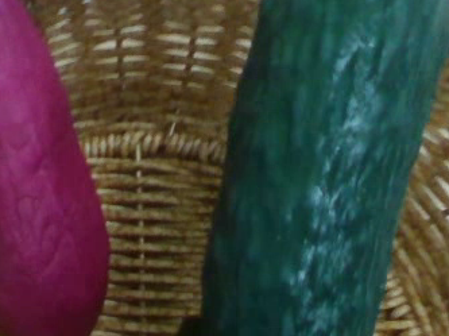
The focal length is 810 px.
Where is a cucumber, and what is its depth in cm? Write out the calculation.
Position in the image: (332, 197)
Edges: (228, 145), (406, 188)
Span in the image = sqrt((406 - 228)^2 + (188 - 145)^2) = 183 px
Physical span: about 3.1 cm
Depth = focal length * physical span / span in the image = 810 * 3.1 / 183 = 13.7 cm
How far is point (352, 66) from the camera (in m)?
0.129
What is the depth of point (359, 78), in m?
0.129
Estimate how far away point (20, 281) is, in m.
0.214
